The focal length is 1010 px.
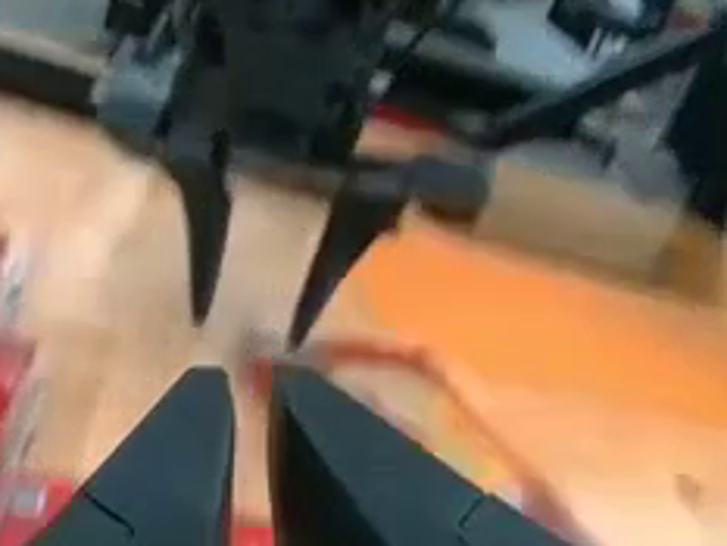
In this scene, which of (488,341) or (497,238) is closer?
(488,341)

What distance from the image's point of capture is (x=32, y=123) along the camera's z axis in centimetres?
65.9

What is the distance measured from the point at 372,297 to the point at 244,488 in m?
0.192

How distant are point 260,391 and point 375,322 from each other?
125 mm

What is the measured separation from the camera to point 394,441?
8.7cm

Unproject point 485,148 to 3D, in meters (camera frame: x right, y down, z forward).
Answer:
(0.080, -0.086, 0.729)

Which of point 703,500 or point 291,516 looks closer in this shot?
point 291,516

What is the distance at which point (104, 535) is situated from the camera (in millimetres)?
67

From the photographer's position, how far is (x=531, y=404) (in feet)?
1.806

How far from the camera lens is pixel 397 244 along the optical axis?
1.757 ft

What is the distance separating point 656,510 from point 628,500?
0.046 ft

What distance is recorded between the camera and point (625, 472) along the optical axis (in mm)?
522

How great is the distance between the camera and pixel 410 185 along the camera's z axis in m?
0.443

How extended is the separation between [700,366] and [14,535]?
0.407 metres

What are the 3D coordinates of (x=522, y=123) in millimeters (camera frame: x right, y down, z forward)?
(104, -103, 725)

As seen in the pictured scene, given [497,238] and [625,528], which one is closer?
[625,528]

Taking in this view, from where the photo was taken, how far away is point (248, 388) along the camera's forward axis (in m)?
0.457

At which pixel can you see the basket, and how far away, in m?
(553, 338), 0.571 m
